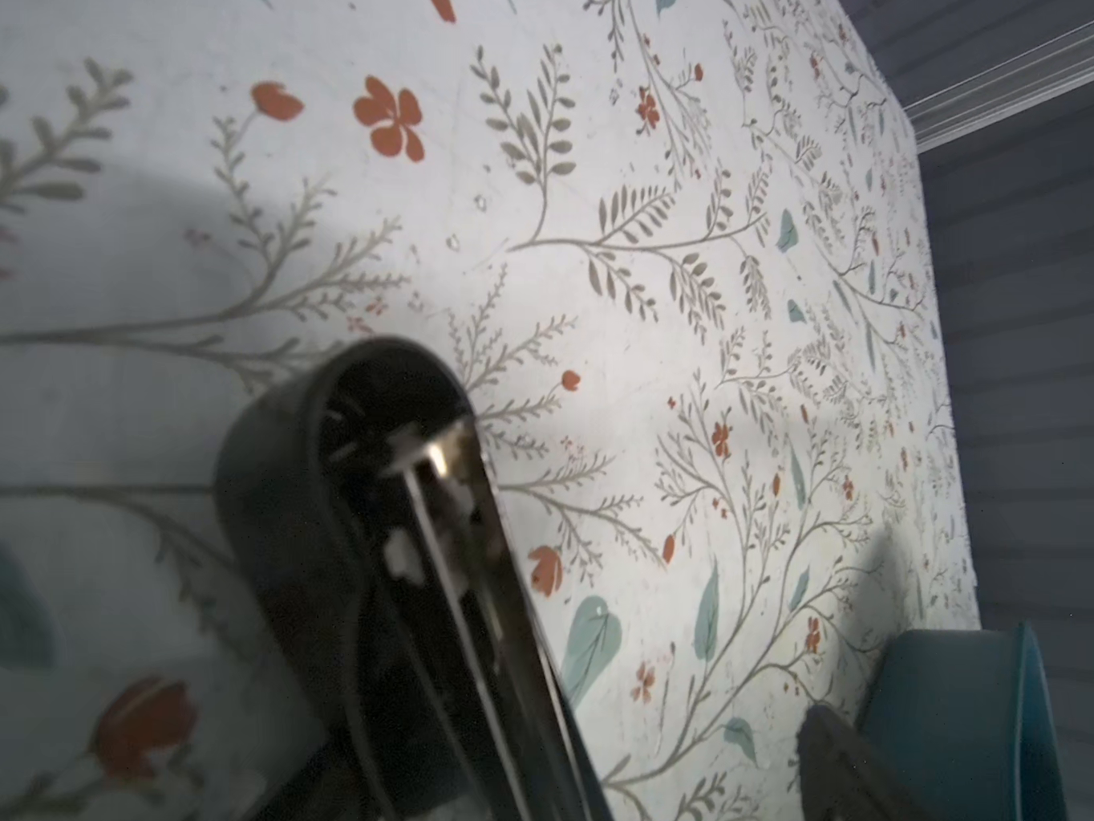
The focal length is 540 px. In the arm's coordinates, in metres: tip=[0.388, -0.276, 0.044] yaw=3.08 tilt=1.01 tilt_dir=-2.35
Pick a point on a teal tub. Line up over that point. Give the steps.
Teal tub: at (986, 740)
Spot straight below the gripper: (477, 708)
Offset right in the picture ~ 0.219 m
Offset up in the picture ~ -0.042 m
Picture right, in the arm's axes = (cos(yaw), sin(yaw)) = (cos(3.08), sin(3.08)) = (-0.998, 0.062)
Picture up, in the arm's axes = (-sin(yaw), cos(yaw)) = (-0.062, -0.998)
Move = offset right * picture right + offset up * picture up = 0.219 * (-0.998, 0.062) + (-0.042) * (-0.062, -0.998) = (-0.216, 0.055) m
New position = tip + move = (0.388, -0.276) + (-0.216, 0.055) = (0.172, -0.221) m
Distance to move = sqrt((-0.216)**2 + 0.055**2) = 0.223 m
Lined up before moving (within 0.02 m)? 0.223 >= 0.02, so no
